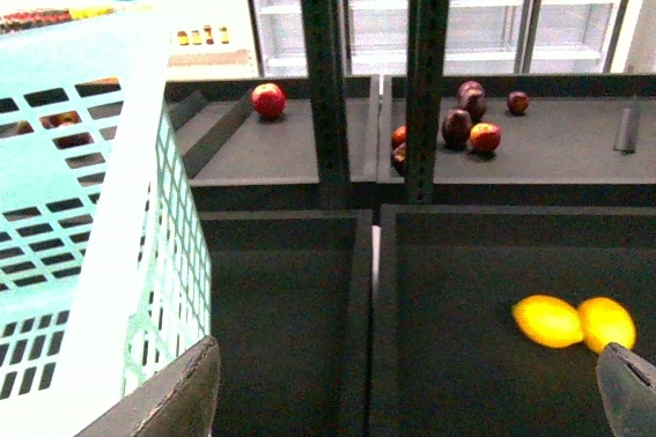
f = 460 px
Is the left half of the image free of the part of the basket at (107, 264)?
Answer:
no
If the image were rotated by four quarter turns, would the small yellow fruit at (607, 323) sit on the right or left?
Answer:
right
